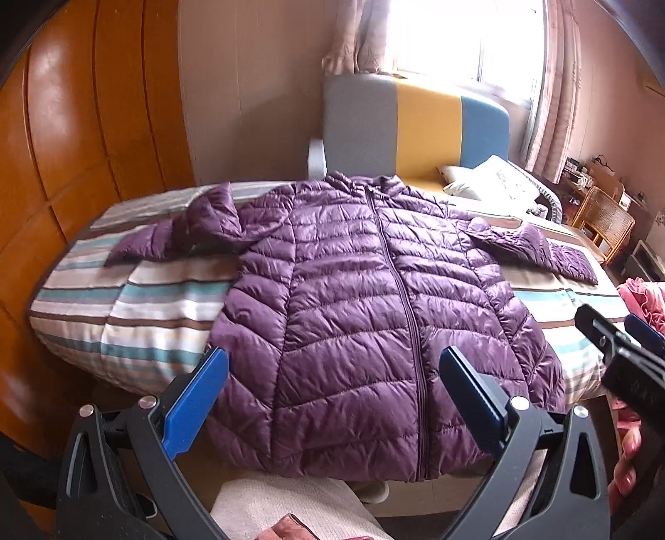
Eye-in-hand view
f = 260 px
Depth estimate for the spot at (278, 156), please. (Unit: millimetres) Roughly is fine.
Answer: 1484 mm
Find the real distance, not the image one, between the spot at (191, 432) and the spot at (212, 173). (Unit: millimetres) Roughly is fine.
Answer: 1847 mm
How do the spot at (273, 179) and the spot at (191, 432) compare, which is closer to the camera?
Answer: The spot at (191, 432)
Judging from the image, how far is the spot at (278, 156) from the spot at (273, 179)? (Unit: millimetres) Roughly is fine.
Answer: 169 mm
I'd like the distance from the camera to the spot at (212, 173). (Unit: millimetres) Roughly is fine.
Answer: 1548 mm
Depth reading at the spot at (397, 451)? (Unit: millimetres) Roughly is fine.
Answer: 191 mm
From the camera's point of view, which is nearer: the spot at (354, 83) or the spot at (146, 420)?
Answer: The spot at (146, 420)
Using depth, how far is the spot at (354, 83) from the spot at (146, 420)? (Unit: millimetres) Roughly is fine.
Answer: 1370 mm
